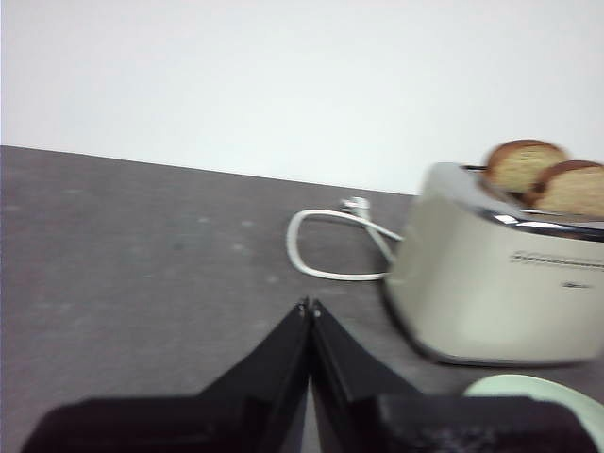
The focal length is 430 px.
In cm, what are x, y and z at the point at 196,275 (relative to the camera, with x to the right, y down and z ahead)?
(-13.4, 5.7, 51.1)

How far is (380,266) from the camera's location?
0.617 metres

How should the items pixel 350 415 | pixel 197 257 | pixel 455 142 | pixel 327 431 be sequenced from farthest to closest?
1. pixel 455 142
2. pixel 197 257
3. pixel 327 431
4. pixel 350 415

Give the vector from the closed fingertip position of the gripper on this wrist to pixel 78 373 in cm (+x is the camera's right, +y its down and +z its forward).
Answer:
(-19.1, 9.5, 22.5)

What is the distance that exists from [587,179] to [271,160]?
0.545 metres

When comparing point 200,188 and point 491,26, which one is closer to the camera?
point 200,188

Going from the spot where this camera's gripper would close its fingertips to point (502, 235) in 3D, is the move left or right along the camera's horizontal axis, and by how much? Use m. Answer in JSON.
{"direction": "right", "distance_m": 0.169}

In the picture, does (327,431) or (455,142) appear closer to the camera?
(327,431)

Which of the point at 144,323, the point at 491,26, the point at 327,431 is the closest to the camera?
the point at 327,431

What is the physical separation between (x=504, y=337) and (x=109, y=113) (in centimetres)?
68.2

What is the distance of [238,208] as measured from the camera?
693 millimetres

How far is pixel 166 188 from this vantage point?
703mm

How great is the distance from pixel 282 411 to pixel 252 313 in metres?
0.394

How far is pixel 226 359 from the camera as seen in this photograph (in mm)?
403

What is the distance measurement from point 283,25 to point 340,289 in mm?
456

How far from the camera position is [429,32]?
2.509 feet

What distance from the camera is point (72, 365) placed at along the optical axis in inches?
14.29

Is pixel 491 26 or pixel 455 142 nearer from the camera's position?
pixel 491 26

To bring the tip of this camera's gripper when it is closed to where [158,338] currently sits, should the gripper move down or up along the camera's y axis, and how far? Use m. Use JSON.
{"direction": "down", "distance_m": 0.079}

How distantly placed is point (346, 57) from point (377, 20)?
78mm

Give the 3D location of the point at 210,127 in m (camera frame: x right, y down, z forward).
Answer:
(-0.177, -0.179, 0.773)

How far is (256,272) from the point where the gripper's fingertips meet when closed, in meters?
0.414

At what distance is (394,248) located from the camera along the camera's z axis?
0.676 meters

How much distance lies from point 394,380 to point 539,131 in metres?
0.974

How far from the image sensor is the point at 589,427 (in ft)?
1.300

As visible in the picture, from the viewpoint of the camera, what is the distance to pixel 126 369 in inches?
14.58

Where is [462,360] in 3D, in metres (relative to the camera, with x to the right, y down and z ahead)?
(0.161, 0.140, 0.450)
